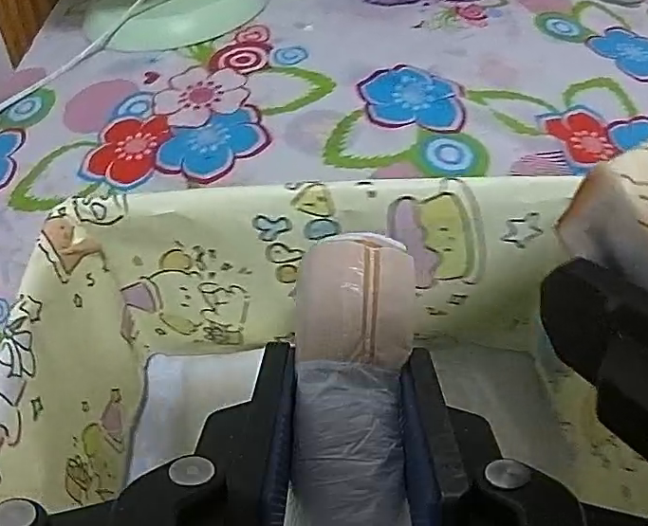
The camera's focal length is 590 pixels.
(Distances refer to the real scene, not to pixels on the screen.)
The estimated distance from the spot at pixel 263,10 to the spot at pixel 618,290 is forty-seven centimetres.
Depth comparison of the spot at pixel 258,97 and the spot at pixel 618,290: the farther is the spot at pixel 258,97.
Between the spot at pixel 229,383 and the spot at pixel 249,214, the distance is seven centimetres.
